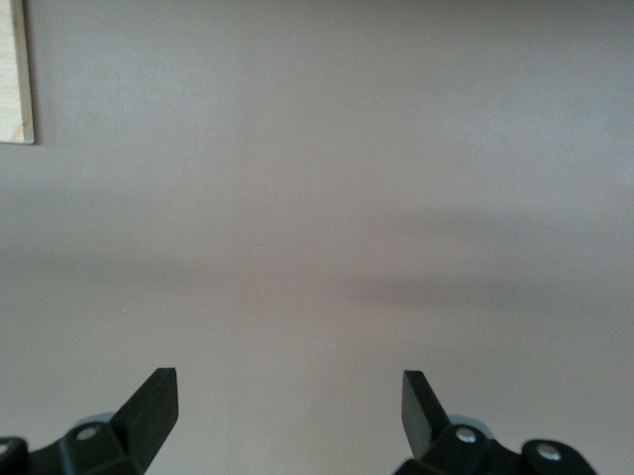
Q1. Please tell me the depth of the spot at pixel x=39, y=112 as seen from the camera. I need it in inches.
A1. 17.3 in

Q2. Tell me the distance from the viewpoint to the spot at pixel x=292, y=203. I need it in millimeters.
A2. 466 mm

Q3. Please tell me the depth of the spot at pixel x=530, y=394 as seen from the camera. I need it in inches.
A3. 20.9 in

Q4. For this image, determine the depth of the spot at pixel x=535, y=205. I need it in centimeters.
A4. 46.7 cm

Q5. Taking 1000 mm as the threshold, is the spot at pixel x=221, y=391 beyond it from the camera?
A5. no

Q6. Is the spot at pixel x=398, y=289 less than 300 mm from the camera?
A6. no

